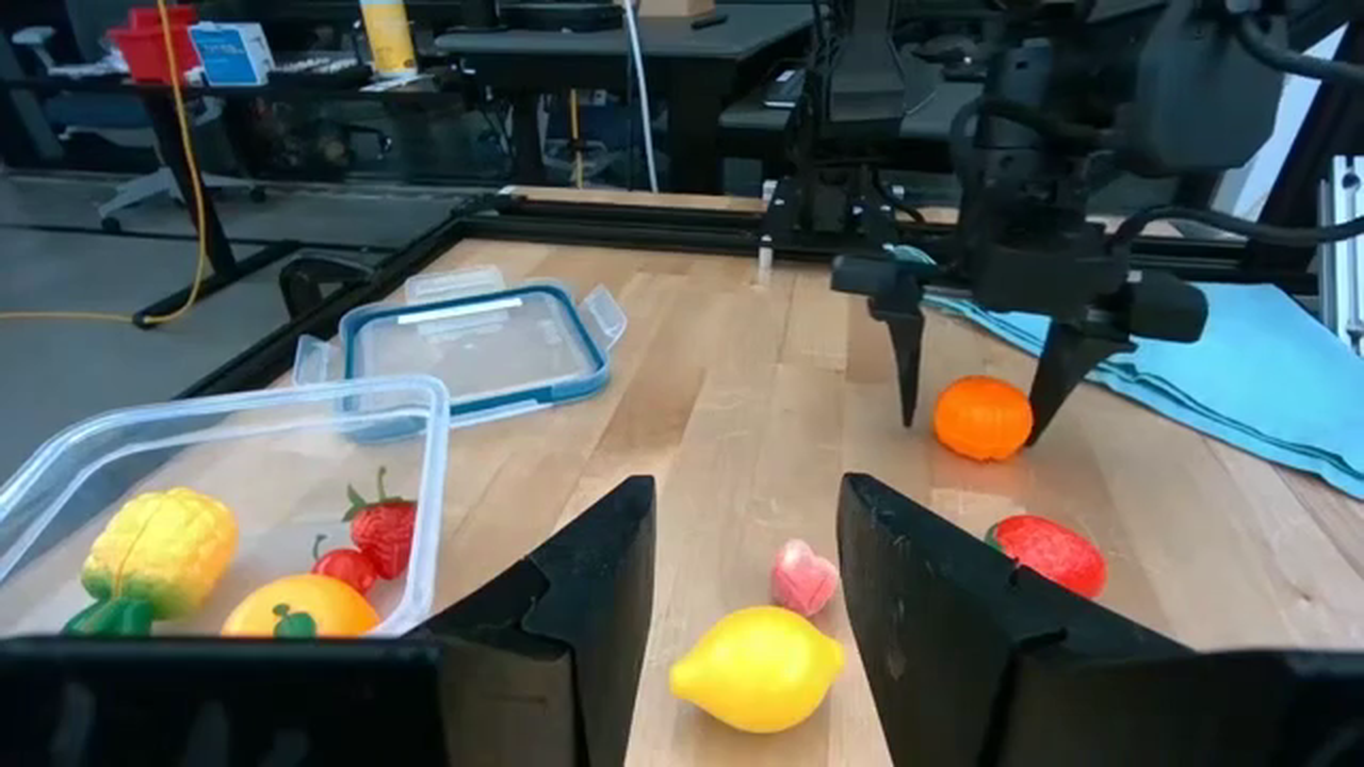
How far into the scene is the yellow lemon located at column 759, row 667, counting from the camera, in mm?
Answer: The yellow lemon located at column 759, row 667 appears at a camera distance of 238 mm.
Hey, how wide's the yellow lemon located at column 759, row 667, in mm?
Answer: A gripper closing on the yellow lemon located at column 759, row 667 needs an opening of about 46 mm.
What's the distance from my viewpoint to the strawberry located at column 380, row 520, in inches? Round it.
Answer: The estimated depth of the strawberry located at column 380, row 520 from the camera is 12 in.
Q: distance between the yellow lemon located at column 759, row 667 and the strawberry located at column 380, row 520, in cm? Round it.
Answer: As the crow flies, the yellow lemon located at column 759, row 667 to the strawberry located at column 380, row 520 is 18 cm.
